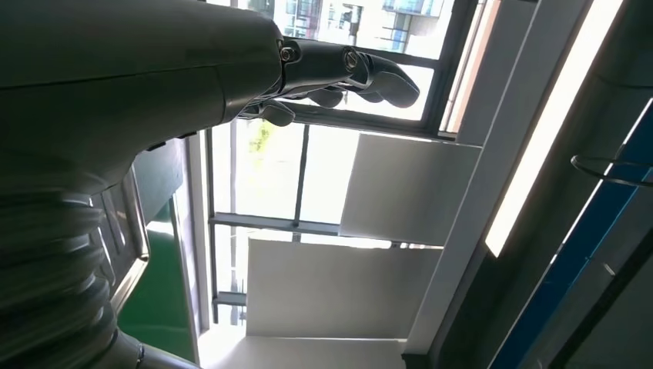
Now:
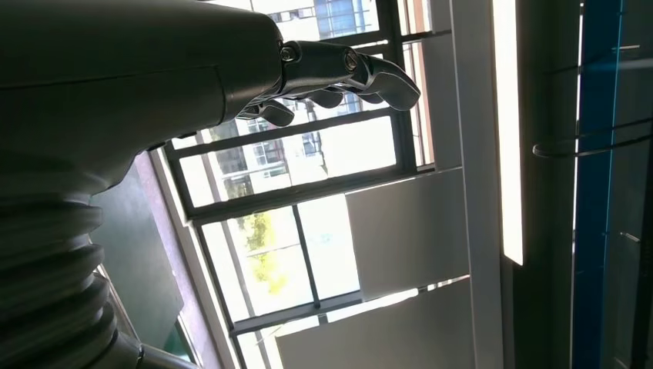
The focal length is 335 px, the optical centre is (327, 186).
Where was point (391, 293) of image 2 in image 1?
[366, 236]
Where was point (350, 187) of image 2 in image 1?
[367, 127]
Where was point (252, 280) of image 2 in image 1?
[242, 180]
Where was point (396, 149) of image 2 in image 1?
[427, 106]
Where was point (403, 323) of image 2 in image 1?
[367, 267]
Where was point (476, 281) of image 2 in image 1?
[446, 255]
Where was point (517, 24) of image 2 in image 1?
[615, 19]
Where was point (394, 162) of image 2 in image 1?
[419, 118]
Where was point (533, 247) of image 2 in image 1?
[515, 244]
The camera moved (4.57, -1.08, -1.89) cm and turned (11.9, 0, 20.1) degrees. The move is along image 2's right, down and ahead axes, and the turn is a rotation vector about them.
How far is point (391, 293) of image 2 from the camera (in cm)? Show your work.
Same point in image 1: (366, 236)
Lens distortion: small
With the camera's turn undone = (366, 236) rotated by (-11.9, 0, -20.1) degrees = (396, 291)
Disparity in x = 396 − 391 = 5 px, too small to triangulate
Depth ≈ 293.3 cm
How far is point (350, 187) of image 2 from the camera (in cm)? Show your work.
Same point in image 1: (367, 127)
Lens distortion: small
With the camera's turn undone = (367, 127) rotated by (-11.9, 0, -20.1) degrees = (356, 186)
Disparity in x = 356 − 350 = 6 px, too small to triangulate
Depth ≈ 276.6 cm
